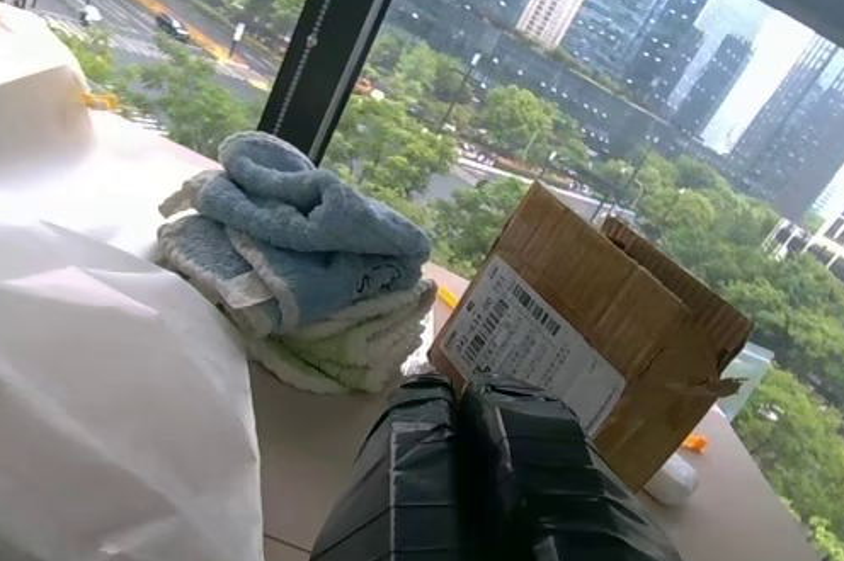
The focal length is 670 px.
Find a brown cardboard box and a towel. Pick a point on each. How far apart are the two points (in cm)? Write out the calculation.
Brown cardboard box: at (575, 308), depth ≈ 36.7 cm
Towel: at (281, 240), depth ≈ 34.8 cm
Gap across the image ≈ 16.2 cm
Depth gap = 36.7 − 34.8 = 1.9 cm
Total distance = √(gap across the image² + depth gap²) = √(16.2² + 1.9²) = 16.3 cm
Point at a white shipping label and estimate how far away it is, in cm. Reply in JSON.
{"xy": [507, 332], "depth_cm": 40.2}
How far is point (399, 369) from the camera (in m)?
0.40
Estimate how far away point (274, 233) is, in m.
0.35
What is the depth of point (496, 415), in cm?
7.2
